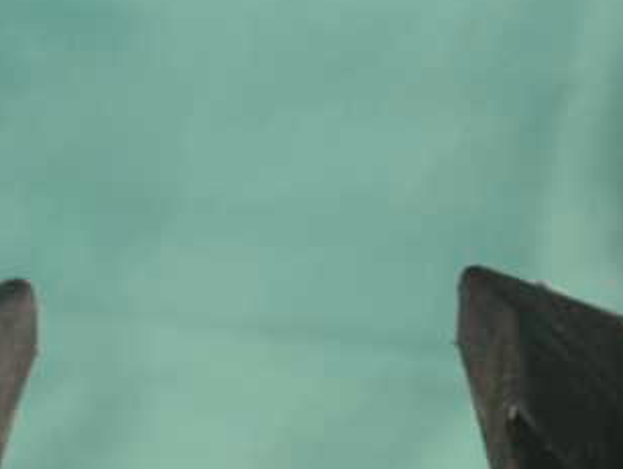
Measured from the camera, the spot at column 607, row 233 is 41.0 centimetres away.
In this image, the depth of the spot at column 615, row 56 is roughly 39.0 centimetres.
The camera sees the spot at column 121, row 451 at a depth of 43.3 centimetres.
